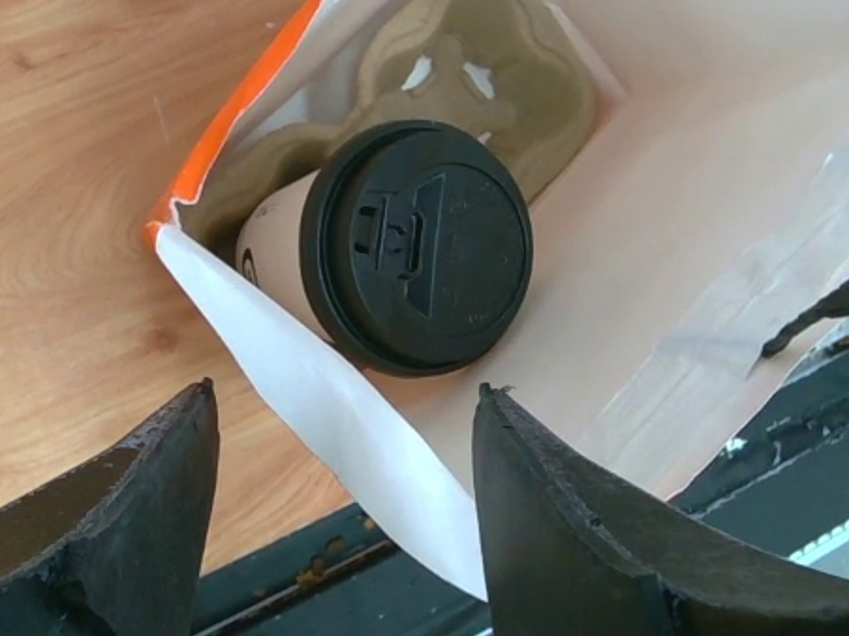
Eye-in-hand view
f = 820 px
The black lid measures 86mm across.
